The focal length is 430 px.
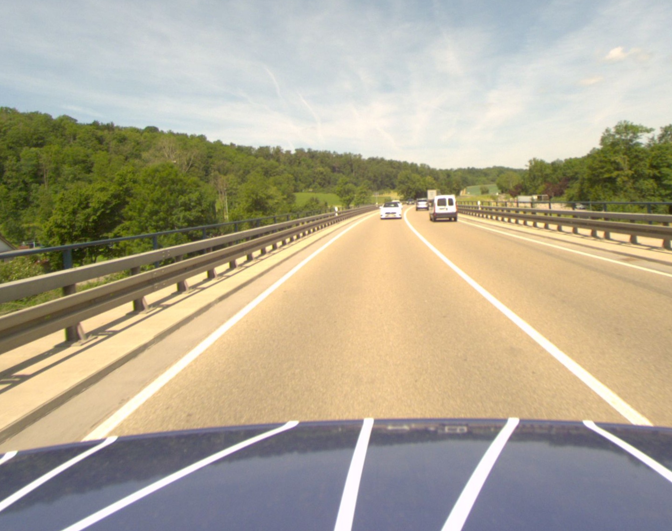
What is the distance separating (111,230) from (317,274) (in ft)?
213

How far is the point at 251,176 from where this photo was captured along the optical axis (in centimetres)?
7121

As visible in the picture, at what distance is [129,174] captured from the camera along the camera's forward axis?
68.3 m

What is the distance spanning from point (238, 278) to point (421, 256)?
5.39 m

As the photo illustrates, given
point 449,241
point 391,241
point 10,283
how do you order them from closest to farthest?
point 449,241
point 391,241
point 10,283

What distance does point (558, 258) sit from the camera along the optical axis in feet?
35.3

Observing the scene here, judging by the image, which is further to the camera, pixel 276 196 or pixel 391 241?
pixel 276 196

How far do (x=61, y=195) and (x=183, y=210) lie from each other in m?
30.5

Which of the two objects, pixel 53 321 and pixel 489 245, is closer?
pixel 53 321

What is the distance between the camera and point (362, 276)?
9.58 metres

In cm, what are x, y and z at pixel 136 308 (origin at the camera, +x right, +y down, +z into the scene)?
(-256, 53, 590)

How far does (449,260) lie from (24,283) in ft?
159

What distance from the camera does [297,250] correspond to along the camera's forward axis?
14.7 metres

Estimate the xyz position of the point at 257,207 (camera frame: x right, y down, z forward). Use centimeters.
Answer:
(-1240, -940, 6939)

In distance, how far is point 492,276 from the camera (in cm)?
882

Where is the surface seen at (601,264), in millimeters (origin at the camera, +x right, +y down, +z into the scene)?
(6289, -24, 9755)

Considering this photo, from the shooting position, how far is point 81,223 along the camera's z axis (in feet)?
209

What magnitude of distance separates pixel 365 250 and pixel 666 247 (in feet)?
27.1

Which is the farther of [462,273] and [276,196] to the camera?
[276,196]

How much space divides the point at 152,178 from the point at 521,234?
140 ft

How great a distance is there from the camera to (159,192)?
152ft

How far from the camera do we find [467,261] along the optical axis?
433 inches

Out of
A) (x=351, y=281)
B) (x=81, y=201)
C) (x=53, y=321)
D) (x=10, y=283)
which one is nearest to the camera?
(x=53, y=321)
